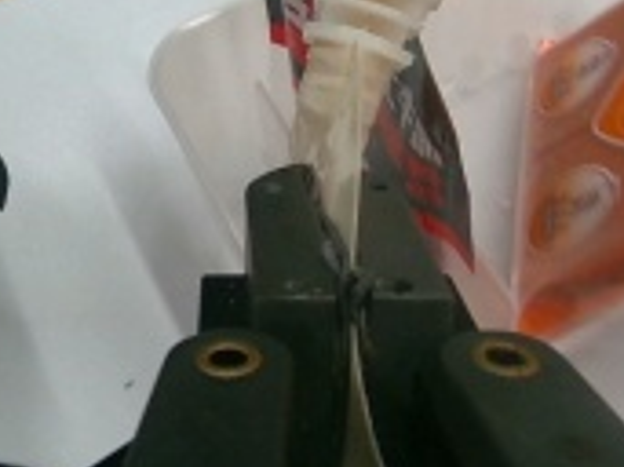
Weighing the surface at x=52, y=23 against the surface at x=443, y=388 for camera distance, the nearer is the surface at x=443, y=388.
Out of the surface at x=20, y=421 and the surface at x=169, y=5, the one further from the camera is the surface at x=169, y=5.
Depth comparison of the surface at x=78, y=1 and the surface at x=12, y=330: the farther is the surface at x=78, y=1.
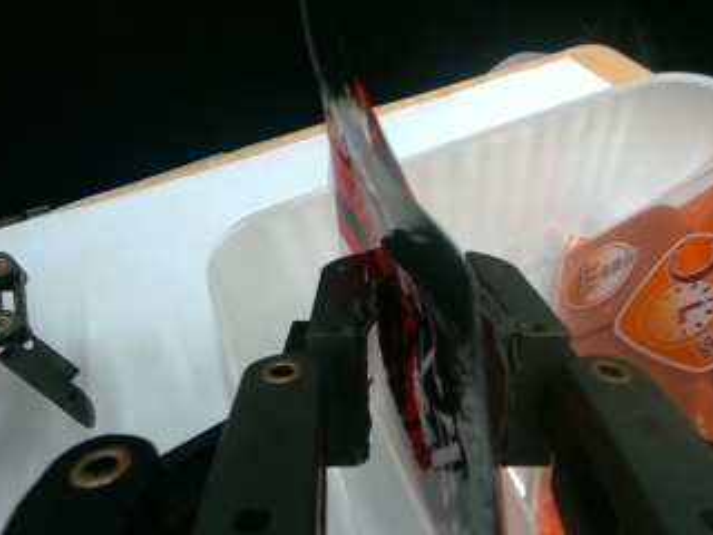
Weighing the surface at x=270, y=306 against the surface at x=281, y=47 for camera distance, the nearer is the surface at x=270, y=306.
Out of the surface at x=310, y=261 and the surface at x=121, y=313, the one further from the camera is the surface at x=121, y=313.
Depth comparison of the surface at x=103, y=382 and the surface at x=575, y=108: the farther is the surface at x=103, y=382.
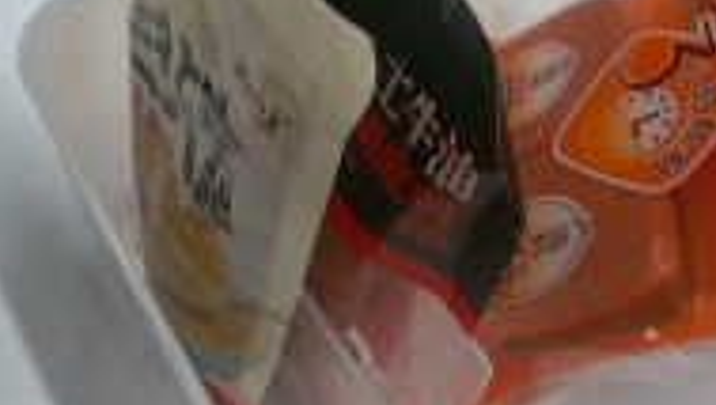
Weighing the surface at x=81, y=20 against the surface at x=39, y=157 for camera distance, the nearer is the surface at x=81, y=20.
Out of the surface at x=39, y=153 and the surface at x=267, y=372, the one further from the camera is the surface at x=39, y=153.
